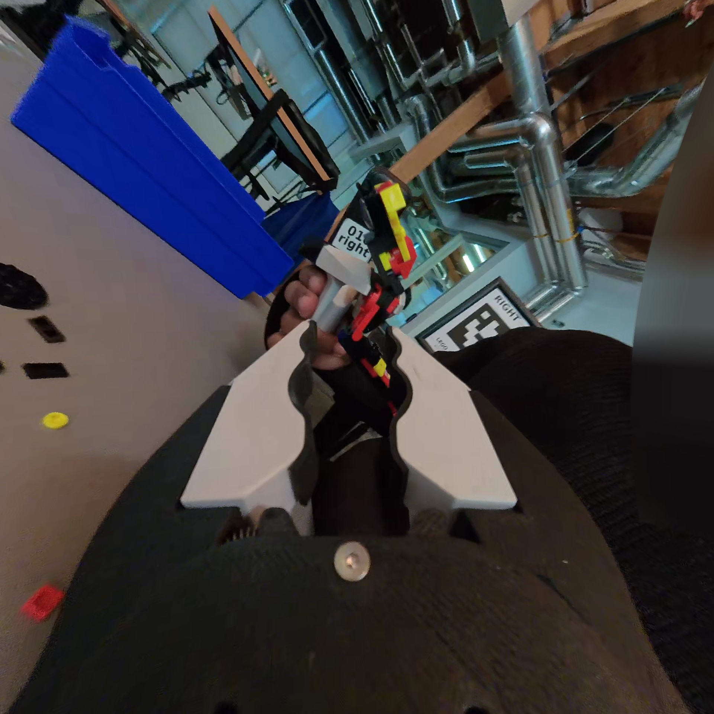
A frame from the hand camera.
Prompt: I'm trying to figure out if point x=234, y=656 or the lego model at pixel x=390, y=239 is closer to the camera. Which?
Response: Point x=234, y=656

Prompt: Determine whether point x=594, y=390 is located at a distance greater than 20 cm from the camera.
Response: Yes

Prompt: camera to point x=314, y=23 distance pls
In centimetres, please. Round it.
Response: About 438 cm

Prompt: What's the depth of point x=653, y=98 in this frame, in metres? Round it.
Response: About 2.06 m

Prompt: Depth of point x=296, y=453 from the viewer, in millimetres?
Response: About 73 mm

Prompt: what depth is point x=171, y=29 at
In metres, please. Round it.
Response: About 4.73 m

